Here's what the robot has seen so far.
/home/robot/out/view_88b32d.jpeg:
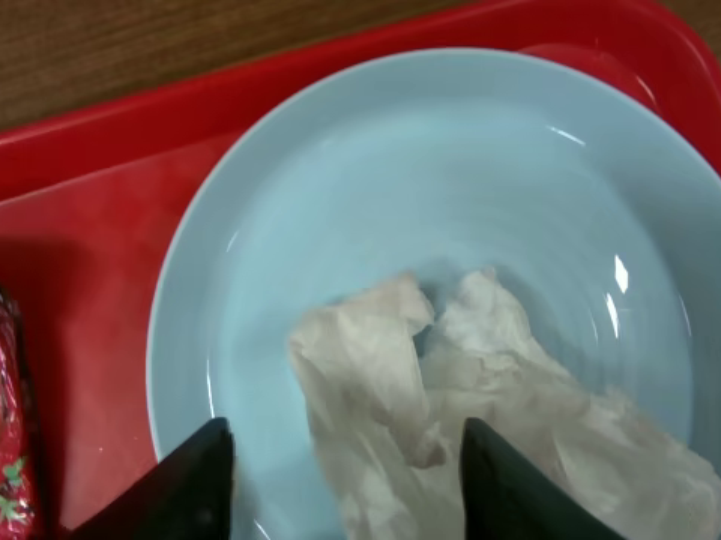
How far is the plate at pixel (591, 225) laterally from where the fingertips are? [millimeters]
81 mm right
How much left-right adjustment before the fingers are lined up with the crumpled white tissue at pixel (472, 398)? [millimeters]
32 mm right
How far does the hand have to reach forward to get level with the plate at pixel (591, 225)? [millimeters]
83 mm
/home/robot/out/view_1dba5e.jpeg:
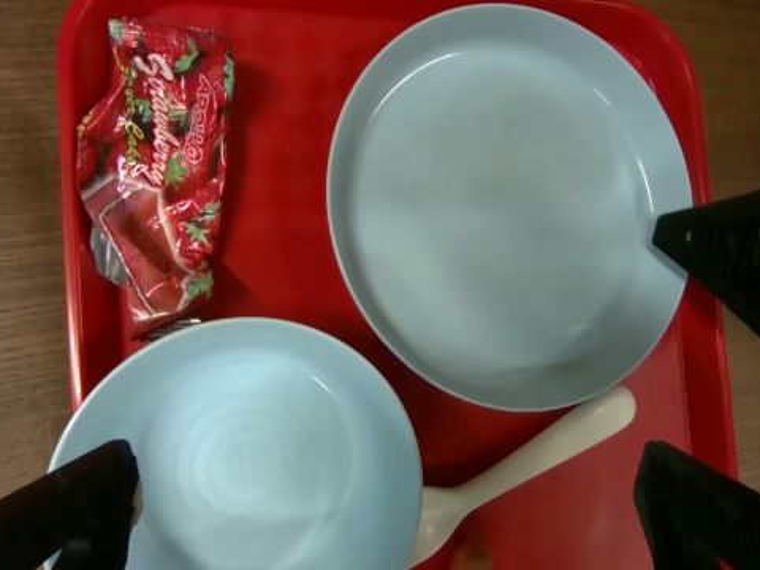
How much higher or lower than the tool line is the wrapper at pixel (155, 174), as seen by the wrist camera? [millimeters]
24 mm up
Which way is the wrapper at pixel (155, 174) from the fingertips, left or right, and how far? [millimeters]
90 mm left
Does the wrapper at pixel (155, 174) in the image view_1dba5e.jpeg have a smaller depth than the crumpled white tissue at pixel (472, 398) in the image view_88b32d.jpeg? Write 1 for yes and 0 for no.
0
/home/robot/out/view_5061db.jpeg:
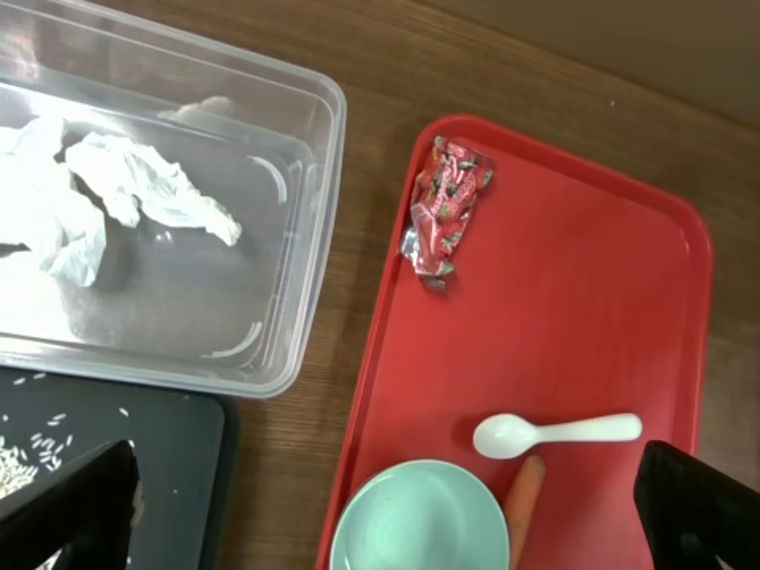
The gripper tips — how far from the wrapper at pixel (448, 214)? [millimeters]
323 mm
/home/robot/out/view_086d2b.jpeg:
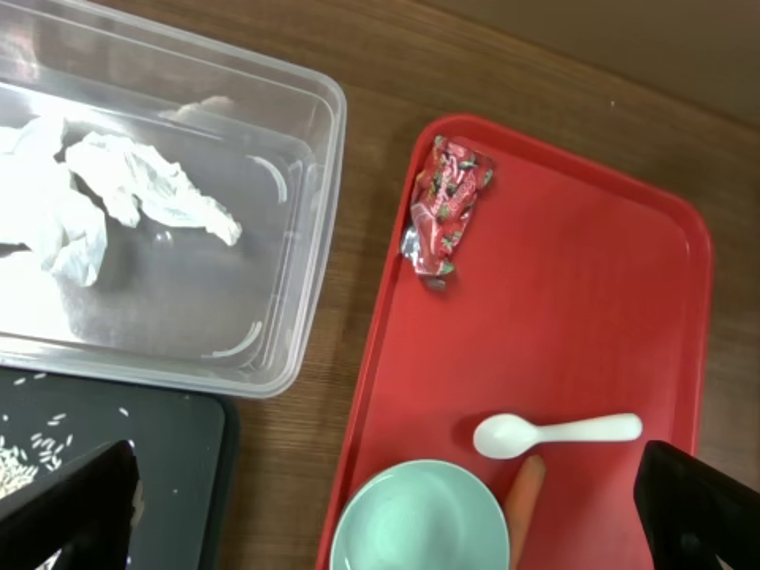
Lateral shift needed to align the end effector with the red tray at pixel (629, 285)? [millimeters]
212 mm right
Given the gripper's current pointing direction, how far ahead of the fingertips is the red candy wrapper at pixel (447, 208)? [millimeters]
317 mm
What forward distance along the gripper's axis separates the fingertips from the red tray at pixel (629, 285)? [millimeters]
340 mm
